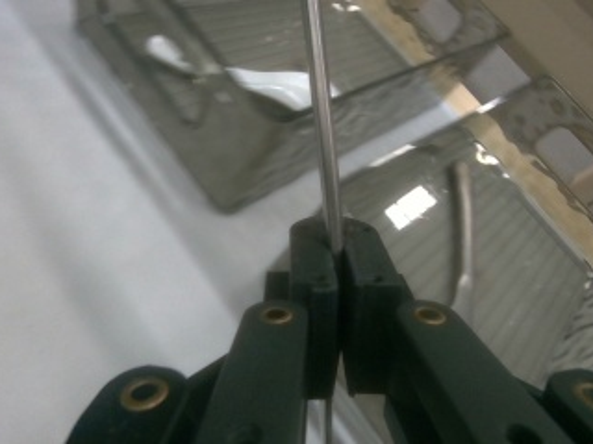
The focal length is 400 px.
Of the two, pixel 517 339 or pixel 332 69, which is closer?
pixel 517 339

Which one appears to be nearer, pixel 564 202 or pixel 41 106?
pixel 41 106

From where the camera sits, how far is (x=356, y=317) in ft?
0.245

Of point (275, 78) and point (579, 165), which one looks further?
point (579, 165)

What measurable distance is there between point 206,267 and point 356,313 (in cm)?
13.2

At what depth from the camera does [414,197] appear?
282 mm

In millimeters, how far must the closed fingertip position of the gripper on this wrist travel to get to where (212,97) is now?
92

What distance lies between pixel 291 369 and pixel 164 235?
0.151m

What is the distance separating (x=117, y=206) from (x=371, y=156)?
171 mm

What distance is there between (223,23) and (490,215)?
244 mm

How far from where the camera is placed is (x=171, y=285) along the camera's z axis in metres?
0.183

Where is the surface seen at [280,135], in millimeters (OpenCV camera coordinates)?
(-6, -35, 164)

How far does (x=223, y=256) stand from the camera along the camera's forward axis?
201mm

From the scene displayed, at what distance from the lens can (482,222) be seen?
302 mm

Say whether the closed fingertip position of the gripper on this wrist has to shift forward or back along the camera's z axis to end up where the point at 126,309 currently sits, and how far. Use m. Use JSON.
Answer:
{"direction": "forward", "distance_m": 0.058}

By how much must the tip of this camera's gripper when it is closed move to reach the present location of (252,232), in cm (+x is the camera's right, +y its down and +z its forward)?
(-3.1, -0.1, 10.2)

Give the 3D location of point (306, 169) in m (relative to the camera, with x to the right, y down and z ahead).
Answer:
(0.006, -0.031, 0.236)

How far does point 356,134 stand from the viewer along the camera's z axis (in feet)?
0.815

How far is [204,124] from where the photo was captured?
0.593 ft

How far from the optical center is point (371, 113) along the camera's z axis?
0.232m

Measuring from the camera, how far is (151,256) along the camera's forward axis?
0.185m

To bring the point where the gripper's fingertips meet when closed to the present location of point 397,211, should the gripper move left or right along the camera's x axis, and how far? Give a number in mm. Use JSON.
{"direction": "right", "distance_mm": 59}

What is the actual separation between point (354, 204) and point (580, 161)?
0.190 metres

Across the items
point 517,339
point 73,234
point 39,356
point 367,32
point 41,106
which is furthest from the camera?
point 367,32

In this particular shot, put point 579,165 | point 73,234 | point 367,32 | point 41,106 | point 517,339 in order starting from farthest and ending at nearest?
point 367,32
point 579,165
point 517,339
point 41,106
point 73,234

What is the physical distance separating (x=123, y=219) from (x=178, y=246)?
2.9 centimetres

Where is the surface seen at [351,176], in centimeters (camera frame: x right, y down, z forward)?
(3.6, -3.0, 26.6)
